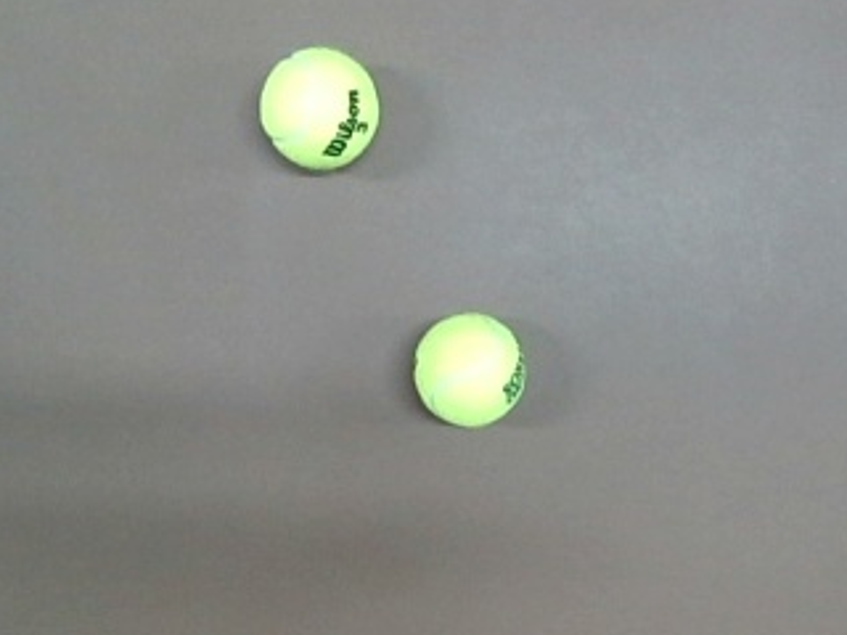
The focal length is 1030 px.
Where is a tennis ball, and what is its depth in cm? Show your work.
Position in the image: (318, 112)
Edge pixels: (277, 66), (364, 152)
Size in the image = √((364 - 277)² + (152 - 66)²) = 122 px
Real size ≈ 6.6 cm
Depth = focal length · real size / size in the image = 1030 · 6.6 / 122 = 55.7 cm
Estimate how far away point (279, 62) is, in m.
0.626
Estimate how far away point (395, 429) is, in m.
0.654
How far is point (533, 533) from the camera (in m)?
0.669
